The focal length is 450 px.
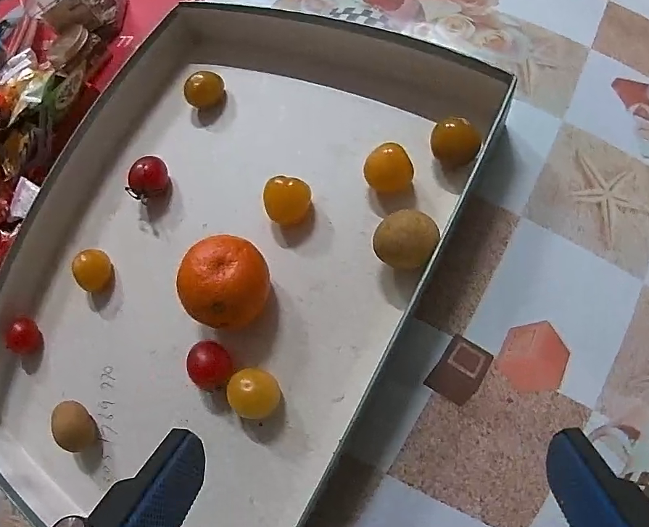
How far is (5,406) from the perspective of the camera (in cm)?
21.8

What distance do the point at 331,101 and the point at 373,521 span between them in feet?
0.664

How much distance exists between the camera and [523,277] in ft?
0.585

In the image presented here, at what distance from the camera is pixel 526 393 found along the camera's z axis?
163 mm

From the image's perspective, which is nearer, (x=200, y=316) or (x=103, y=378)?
(x=200, y=316)

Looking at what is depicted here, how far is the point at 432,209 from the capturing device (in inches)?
7.66

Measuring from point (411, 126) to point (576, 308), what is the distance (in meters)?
0.116

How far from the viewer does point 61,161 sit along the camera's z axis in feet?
0.715

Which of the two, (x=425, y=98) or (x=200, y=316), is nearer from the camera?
(x=200, y=316)

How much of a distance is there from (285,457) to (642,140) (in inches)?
9.22

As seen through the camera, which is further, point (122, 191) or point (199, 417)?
point (122, 191)

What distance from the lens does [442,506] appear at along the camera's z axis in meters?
0.157

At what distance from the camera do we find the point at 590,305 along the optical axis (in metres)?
0.168

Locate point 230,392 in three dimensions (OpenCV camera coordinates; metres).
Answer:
(-0.038, 0.051, 0.171)

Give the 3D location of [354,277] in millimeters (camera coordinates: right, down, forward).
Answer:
(13, 6, 192)

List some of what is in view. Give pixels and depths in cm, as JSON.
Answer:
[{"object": "checkered counter", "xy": [638, 56], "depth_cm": 19.9}, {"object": "tray", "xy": [337, 300], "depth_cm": 19.0}, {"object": "yellow tomato", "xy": [254, 393], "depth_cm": 16.7}]

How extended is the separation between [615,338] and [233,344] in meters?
0.168

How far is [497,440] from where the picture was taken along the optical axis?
0.161 m
